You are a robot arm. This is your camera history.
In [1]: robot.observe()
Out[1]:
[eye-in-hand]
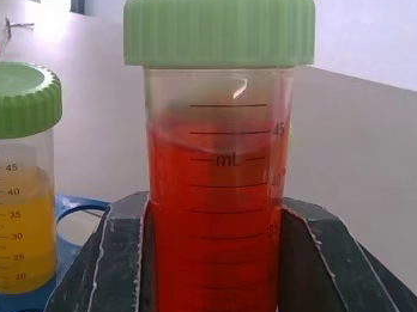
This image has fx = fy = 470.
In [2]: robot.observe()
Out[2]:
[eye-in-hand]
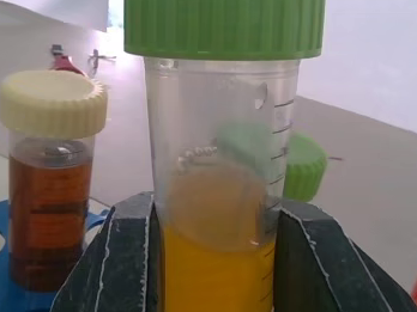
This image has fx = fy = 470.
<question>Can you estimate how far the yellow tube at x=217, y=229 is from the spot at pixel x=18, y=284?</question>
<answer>114 millimeters</answer>
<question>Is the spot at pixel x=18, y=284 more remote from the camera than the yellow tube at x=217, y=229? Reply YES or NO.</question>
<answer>YES</answer>
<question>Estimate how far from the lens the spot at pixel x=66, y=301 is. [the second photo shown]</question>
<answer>63 millimeters</answer>
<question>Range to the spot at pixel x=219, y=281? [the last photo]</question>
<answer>85 millimeters</answer>
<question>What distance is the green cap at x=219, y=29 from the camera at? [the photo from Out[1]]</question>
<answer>71 millimeters</answer>
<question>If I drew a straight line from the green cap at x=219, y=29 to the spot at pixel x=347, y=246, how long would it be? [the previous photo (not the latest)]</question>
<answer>38 millimeters</answer>
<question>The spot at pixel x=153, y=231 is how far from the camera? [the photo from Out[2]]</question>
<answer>82 millimeters</answer>
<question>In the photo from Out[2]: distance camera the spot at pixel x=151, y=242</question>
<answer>78 millimeters</answer>
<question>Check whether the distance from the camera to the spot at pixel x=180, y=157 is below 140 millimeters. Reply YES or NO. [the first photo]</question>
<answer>YES</answer>
